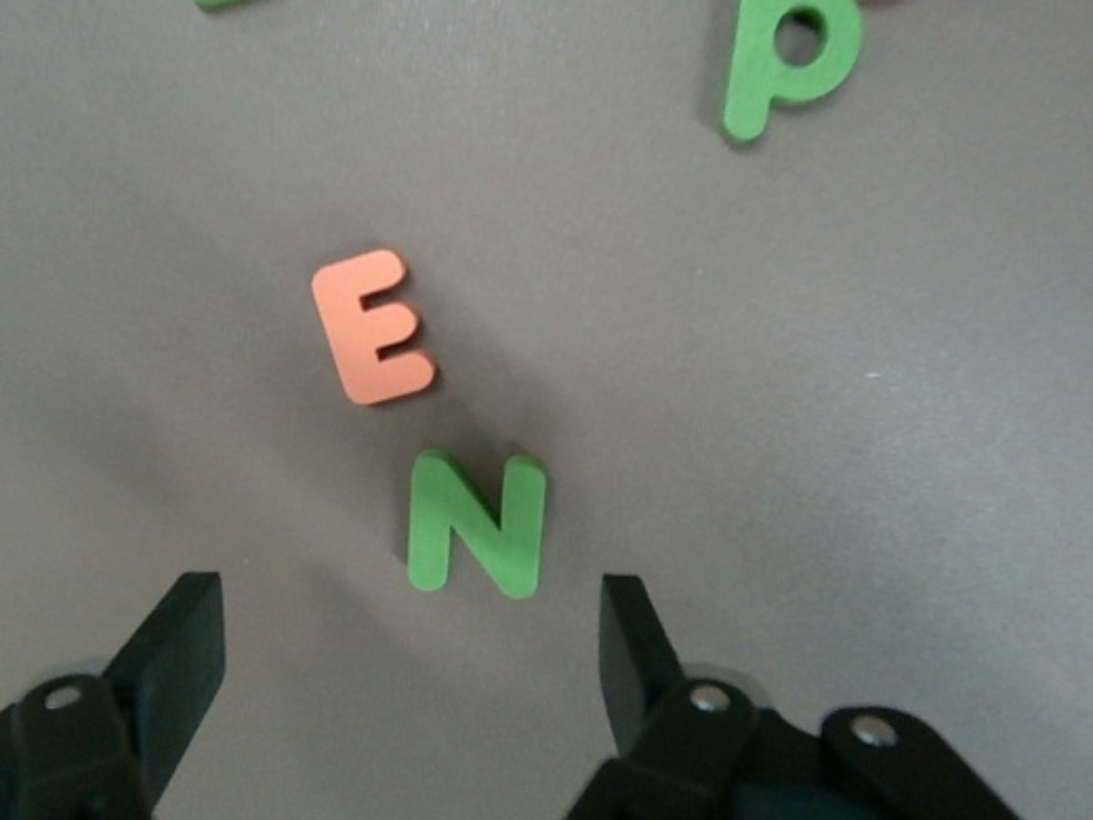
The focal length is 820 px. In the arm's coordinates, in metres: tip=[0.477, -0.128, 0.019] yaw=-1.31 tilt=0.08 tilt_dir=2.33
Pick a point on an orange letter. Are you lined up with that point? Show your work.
Orange letter: at (358, 329)
Going straight down, the gripper lands at: (423, 584)
Error right in the picture ≈ -0.013 m
Error up in the picture ≈ 0.059 m
Picture right, in the arm's axes = (cos(yaw), sin(yaw)) = (cos(-1.31), sin(-1.31)) = (0.258, -0.966)
Picture up, in the arm's axes = (-sin(yaw), cos(yaw)) = (0.966, 0.258)
Move = error right × picture right + error up × picture up = -0.013 × (0.258, -0.966) + 0.059 × (0.966, 0.258) = (0.054, 0.028) m
Target = tip + move = (0.477, -0.128) + (0.054, 0.028) = (0.531, -0.100) m
Distance to move = √(0.054² + 0.028²) = 0.061 m
Lined up (within 0.02 m)? 0.061 ≥ 0.02, so no
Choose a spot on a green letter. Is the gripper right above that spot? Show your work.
Green letter: at (446, 505)
Going straight down, the gripper lands at: (423, 584)
Error right in the picture ≈ 0.005 m
Error up in the picture ≈ 0.019 m
Picture right, in the arm's axes = (cos(yaw), sin(yaw)) = (cos(-1.31), sin(-1.31)) = (0.258, -0.966)
Picture up, in the arm's axes = (-sin(yaw), cos(yaw)) = (0.966, 0.258)
Move = error right × picture right + error up × picture up = 0.005 × (0.258, -0.966) + 0.019 × (0.966, 0.258) = (0.020, 0.000) m
Target = tip + move = (0.477, -0.128) + (0.020, 0.000) = (0.497, -0.128) m
Distance to move = √(0.020² + 0.000²) = 0.02000 m
Lined up (within 0.02 m)? 0.02000 ≥ 0.02, so no
